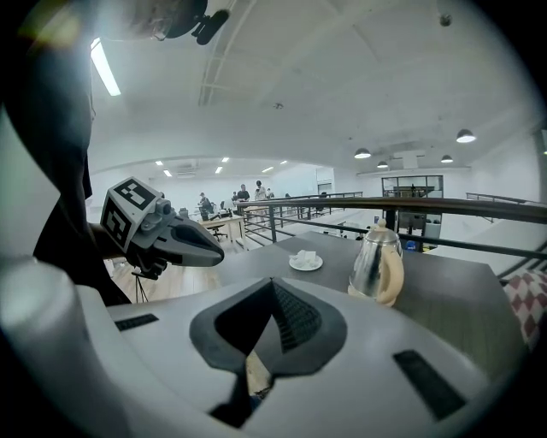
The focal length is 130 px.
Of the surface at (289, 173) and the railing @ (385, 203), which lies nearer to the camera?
railing @ (385, 203)
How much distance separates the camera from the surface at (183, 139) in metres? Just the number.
2.37
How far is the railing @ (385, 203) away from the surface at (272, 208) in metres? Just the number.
1.39
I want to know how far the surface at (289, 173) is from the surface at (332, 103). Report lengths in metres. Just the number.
3.53
